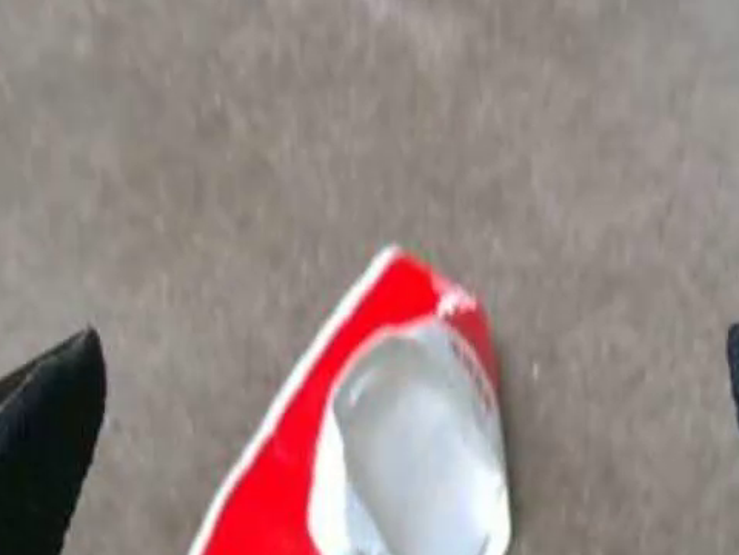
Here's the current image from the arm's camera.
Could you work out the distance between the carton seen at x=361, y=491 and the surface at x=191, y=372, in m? roughly 0.110 m
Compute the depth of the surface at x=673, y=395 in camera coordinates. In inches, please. roughly 12.6 in
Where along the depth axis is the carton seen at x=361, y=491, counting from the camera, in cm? roughly 24.9 cm
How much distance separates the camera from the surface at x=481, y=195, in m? roughly 0.369 m
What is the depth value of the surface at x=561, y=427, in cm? roughly 31.3 cm
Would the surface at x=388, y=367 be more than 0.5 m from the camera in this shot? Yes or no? no
